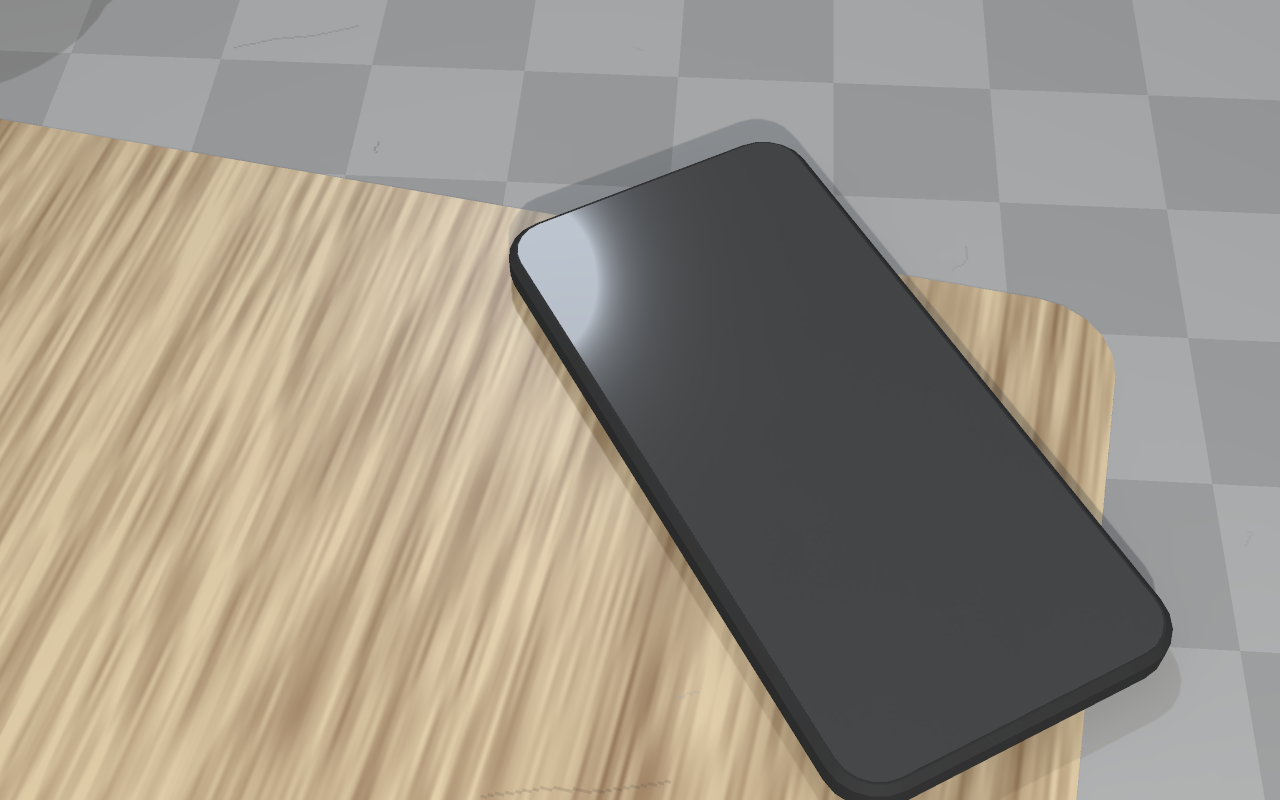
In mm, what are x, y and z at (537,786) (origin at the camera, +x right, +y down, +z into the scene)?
(-18, 68, 297)

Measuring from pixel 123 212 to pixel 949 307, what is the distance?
18.6 centimetres

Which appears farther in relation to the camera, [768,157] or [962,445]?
[768,157]

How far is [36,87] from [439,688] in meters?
0.195

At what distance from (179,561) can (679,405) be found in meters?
0.102

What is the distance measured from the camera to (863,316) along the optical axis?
350 mm

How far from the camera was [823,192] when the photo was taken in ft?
1.219

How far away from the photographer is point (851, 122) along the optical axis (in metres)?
0.397

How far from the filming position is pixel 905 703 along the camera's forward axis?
29.7 cm

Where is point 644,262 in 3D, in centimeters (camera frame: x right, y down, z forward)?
(0.1, -2.9, 36.0)

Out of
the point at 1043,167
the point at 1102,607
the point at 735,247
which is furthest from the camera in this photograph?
the point at 1043,167

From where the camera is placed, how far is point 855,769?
289 millimetres

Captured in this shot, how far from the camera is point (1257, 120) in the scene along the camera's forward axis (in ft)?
1.299

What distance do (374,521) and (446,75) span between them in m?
0.129

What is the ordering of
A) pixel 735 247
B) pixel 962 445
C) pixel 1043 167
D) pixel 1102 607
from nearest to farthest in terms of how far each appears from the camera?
pixel 1102 607, pixel 962 445, pixel 735 247, pixel 1043 167

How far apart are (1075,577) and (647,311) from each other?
0.336 ft

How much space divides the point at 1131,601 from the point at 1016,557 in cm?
2.2

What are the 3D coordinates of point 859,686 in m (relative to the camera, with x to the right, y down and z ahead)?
(0.039, 0.051, 0.299)

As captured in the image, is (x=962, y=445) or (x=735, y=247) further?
(x=735, y=247)

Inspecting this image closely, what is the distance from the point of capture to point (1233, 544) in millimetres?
326

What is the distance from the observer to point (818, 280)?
356 mm

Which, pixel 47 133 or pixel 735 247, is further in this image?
pixel 47 133

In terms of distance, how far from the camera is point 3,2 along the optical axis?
16.77 inches
